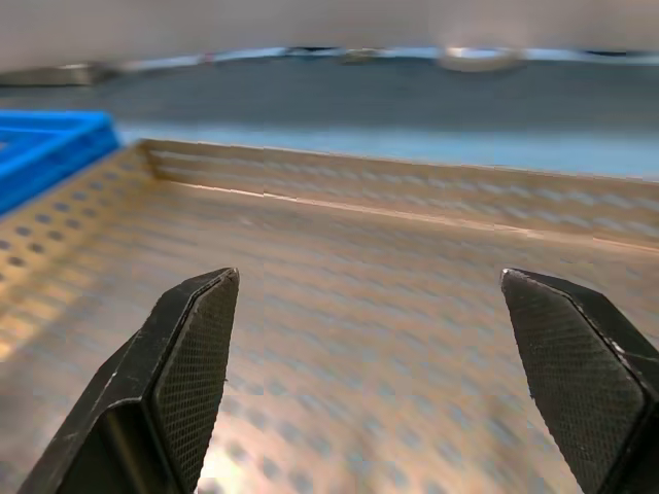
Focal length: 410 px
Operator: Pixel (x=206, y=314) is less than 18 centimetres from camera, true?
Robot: yes
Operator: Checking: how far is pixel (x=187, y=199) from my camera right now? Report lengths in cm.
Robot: 32 centimetres
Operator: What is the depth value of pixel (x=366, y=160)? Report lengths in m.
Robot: 0.26 metres
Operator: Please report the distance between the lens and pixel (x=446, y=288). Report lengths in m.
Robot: 0.20 metres
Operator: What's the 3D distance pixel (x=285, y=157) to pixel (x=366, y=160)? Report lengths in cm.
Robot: 6 centimetres
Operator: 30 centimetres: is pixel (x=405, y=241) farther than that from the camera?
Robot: no
